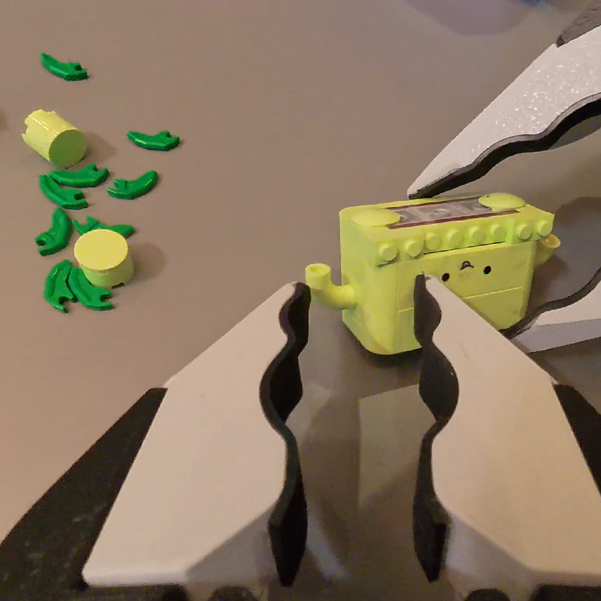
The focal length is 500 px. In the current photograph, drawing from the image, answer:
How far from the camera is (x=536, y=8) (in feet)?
1.025

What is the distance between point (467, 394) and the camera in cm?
8.8

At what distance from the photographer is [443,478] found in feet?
0.235

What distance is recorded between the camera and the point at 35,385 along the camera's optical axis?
0.537ft

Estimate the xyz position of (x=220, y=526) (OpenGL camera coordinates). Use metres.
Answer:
(-0.010, -0.032, -0.069)

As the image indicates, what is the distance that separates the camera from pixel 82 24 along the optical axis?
0.246m

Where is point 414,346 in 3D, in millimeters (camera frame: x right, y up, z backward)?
(40, -16, -161)

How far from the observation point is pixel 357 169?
22.6cm

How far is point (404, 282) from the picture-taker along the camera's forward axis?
150 millimetres

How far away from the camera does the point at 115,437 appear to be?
0.087 metres

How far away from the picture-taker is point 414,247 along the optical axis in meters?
0.145

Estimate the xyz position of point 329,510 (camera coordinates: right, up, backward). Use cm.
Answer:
(1.1, -6.8, -15.2)
